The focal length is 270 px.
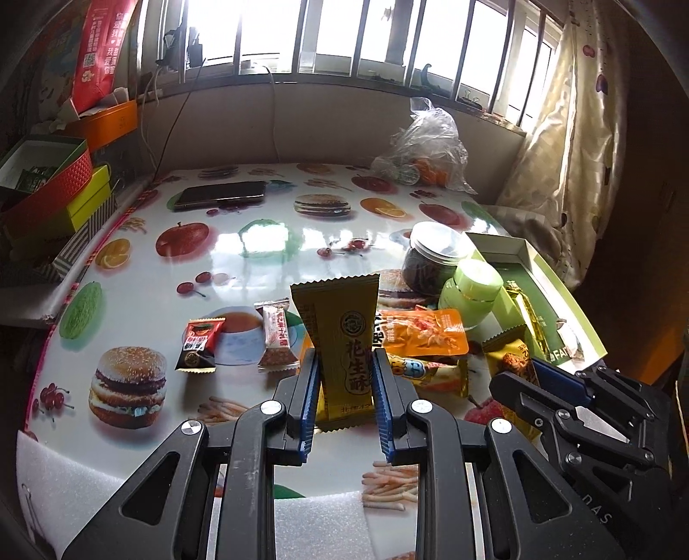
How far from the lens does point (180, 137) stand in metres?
0.461

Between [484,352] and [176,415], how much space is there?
8.83 inches

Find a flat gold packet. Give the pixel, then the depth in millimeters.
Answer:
(340, 345), 115 millimeters

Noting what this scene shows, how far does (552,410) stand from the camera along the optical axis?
8.9 centimetres

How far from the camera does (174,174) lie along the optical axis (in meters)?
0.479

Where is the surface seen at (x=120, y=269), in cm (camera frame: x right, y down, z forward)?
(-29.5, -2.7, 26.1)

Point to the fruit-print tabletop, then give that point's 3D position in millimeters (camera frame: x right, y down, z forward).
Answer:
[267, 241], at (-97, -62, 332)

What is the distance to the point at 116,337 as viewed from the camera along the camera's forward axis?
196 millimetres

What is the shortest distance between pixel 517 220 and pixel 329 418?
0.762 meters

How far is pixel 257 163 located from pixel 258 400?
1.853ft

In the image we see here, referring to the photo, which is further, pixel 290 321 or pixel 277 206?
pixel 277 206

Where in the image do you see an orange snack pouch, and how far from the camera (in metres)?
[424,334], 0.226 metres

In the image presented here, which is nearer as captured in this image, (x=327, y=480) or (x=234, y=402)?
(x=327, y=480)

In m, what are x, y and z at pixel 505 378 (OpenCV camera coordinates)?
(0.087, 0.047, 0.116)

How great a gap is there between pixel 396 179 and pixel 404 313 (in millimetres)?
405

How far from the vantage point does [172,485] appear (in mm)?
41

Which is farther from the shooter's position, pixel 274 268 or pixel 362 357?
pixel 274 268

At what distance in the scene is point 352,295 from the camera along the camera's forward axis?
115mm

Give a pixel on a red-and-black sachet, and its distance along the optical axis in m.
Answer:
(199,345), 0.196 m

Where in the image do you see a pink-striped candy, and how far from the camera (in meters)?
(276,334), 0.214 meters

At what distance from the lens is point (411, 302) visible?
287 mm

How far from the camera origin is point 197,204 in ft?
1.264
